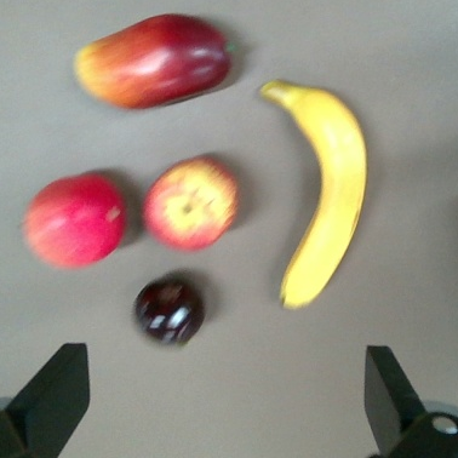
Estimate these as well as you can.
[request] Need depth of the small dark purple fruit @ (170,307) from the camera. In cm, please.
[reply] 39.2
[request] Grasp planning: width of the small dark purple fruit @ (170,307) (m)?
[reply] 0.055
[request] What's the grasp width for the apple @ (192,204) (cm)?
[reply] 7.9
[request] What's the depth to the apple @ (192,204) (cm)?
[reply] 35.6
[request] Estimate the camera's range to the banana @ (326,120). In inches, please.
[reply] 14.3
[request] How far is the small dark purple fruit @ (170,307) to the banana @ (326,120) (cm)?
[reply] 19.9
